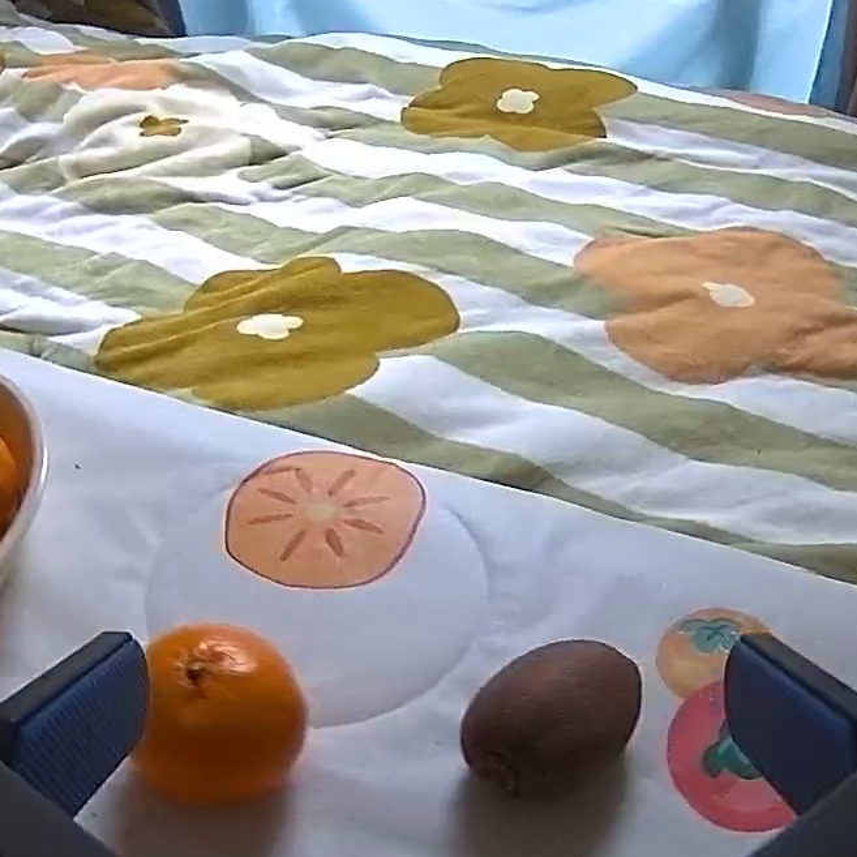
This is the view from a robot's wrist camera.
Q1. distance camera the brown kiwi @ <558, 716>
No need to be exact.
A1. About 29 centimetres from the camera.

